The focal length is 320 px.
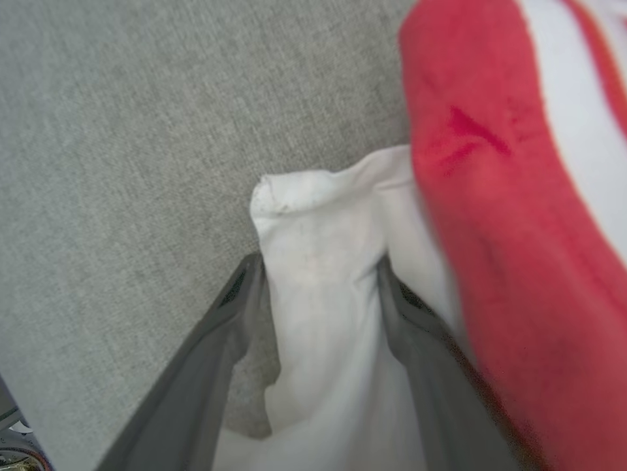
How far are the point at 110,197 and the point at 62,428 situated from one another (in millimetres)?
107

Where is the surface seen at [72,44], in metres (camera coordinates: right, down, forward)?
(-0.073, -0.058, 0.092)

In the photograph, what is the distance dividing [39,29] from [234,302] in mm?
104

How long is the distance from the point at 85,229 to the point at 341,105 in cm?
9.3

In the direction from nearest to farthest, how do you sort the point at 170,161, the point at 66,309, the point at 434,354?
the point at 434,354 < the point at 170,161 < the point at 66,309

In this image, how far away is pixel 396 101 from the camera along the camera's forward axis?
0.267 feet

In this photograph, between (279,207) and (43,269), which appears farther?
(43,269)

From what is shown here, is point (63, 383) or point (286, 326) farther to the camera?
point (63, 383)

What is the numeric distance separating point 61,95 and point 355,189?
0.097m

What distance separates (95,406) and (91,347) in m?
0.028

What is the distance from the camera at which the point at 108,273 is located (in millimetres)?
108

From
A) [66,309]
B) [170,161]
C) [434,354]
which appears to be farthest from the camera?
[66,309]

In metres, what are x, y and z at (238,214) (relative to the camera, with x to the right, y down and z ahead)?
(-0.022, -0.006, 0.095)

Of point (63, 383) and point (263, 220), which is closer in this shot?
point (263, 220)

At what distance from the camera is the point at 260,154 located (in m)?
0.090

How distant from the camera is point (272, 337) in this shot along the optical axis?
10.2 centimetres

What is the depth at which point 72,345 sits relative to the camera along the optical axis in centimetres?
11.9

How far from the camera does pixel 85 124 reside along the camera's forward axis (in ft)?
0.320

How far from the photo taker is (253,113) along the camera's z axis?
0.088 m

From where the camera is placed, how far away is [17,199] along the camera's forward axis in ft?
0.359

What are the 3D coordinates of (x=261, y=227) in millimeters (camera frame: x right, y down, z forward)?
(-15, -2, 92)

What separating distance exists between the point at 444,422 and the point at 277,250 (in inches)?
2.24

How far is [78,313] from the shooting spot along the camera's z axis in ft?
0.377
